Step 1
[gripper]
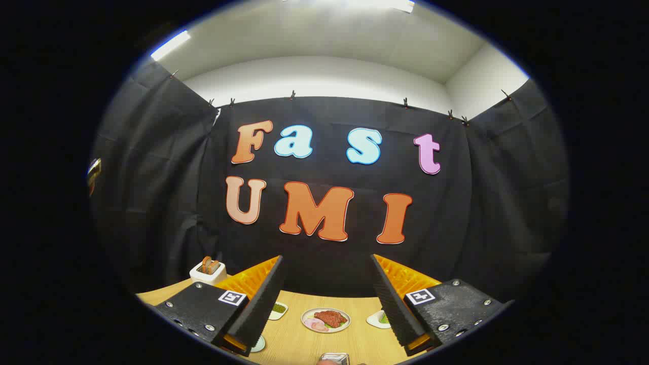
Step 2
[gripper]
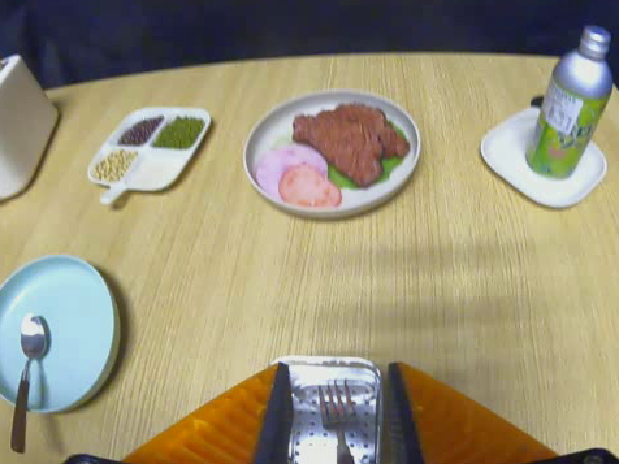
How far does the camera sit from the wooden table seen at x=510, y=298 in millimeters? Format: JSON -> {"result_mm": 359}
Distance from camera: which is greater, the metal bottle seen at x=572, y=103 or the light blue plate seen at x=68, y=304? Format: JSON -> {"result": "light blue plate"}
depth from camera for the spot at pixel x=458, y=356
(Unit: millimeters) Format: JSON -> {"result_mm": 336}
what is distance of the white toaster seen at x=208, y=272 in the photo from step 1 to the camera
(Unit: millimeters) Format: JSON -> {"result_mm": 489}
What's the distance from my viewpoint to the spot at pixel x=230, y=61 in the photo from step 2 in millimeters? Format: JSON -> {"result_mm": 774}
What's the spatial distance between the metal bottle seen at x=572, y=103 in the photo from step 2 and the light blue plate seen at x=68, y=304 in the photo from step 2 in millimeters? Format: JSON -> {"result_mm": 586}
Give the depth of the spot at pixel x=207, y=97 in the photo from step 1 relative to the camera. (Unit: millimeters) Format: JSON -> {"result_mm": 1053}
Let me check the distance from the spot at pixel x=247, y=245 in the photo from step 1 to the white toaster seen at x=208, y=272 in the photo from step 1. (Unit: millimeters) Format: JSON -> {"result_mm": 387}
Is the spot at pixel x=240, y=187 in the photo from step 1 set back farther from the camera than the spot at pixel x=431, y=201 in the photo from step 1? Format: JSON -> {"result": true}
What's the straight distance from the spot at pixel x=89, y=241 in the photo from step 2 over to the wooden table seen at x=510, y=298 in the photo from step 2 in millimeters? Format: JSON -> {"result_mm": 485}
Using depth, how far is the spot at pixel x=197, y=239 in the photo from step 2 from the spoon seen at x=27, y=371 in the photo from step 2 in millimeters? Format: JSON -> {"result_mm": 264}
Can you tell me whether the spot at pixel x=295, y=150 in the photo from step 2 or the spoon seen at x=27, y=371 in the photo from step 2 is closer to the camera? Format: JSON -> {"result": "spoon seen at x=27, y=371 in the photo from step 2"}
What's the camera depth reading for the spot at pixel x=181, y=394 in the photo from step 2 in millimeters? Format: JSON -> {"result_mm": 353}
